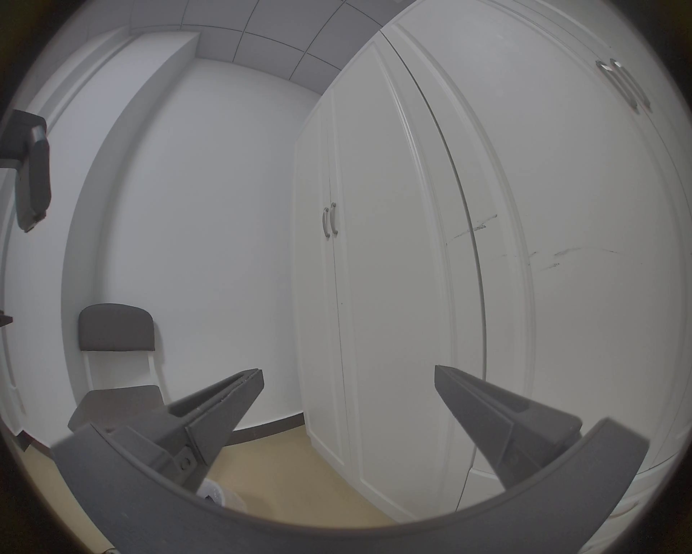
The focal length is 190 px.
How far does the camera sit from the spot at pixel (359, 346) (mm)?
=> 485mm
Depth of the spot at pixel (410, 224) from the viewer (mm)?
=> 356mm
distance from camera to the spot at pixel (449, 434) (mm)?
=> 260mm
